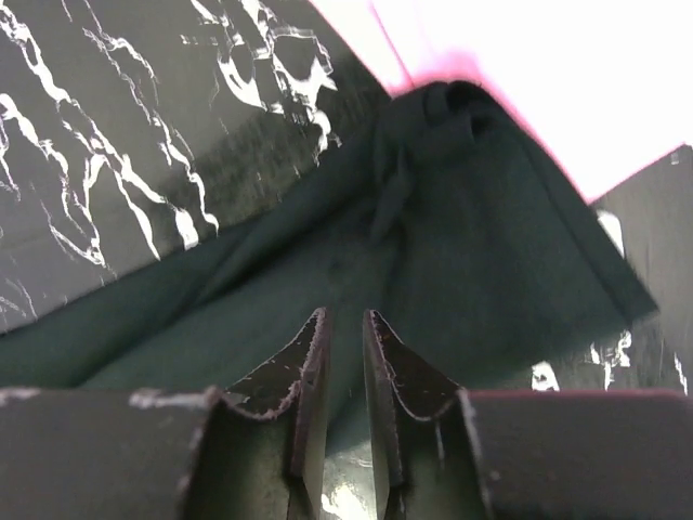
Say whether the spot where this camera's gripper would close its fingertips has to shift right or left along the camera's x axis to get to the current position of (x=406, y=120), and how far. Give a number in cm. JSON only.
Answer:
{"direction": "right", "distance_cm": 2.6}

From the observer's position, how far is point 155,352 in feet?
0.849

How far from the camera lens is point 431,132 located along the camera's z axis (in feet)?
0.593

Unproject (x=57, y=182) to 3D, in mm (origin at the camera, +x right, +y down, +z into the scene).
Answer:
(-179, -50, 256)

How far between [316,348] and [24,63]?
0.250 metres

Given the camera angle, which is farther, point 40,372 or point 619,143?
point 40,372

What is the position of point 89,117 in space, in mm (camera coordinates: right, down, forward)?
(-147, -83, 236)

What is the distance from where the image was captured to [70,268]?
27.8 cm

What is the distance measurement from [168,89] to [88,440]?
0.228 m

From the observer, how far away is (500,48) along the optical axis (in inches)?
6.71

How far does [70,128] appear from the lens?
0.240m

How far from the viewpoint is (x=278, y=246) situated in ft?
0.731

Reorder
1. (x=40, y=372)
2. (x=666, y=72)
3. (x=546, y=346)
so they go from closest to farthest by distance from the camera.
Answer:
(x=666, y=72) → (x=546, y=346) → (x=40, y=372)

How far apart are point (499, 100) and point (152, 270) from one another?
219mm

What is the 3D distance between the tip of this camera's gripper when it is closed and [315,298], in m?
0.073

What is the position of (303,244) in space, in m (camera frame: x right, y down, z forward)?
(-0.024, -0.011, 0.220)

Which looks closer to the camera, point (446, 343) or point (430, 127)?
point (430, 127)

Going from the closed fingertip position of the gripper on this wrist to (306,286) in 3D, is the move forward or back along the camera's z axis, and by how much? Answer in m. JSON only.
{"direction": "forward", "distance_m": 0.070}

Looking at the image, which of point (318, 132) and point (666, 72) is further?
point (318, 132)

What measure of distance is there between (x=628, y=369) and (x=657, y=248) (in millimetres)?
68

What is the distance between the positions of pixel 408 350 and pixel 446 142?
0.357 feet

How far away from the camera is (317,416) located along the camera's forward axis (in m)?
0.087

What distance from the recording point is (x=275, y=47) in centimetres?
20.2

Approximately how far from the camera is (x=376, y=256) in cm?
21.4

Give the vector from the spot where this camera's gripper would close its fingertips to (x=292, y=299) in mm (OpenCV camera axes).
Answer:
(-29, -1, 73)

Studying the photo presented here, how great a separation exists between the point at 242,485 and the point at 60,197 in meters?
0.281

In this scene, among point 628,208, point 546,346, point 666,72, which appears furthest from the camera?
point 546,346
